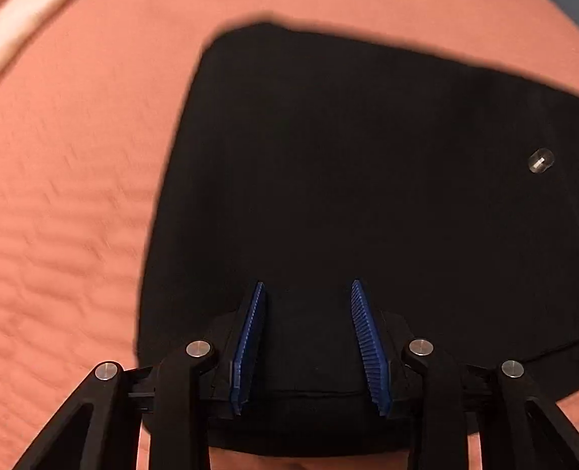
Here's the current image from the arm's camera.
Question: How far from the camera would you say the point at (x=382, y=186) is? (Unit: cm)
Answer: 15.0 centimetres

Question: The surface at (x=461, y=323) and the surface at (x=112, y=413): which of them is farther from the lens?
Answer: the surface at (x=461, y=323)

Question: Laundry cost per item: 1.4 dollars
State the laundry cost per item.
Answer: The laundry cost per item is 1.4 dollars.

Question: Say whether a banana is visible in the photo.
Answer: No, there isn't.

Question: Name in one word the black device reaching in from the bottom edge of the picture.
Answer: Gripper

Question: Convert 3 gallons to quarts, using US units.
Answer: 3 US gallons is 12 quarts.

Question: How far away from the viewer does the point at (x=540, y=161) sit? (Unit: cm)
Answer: 15.7 centimetres

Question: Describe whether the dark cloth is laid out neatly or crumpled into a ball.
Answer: The dark cloth is laid out neatly, lying flat.

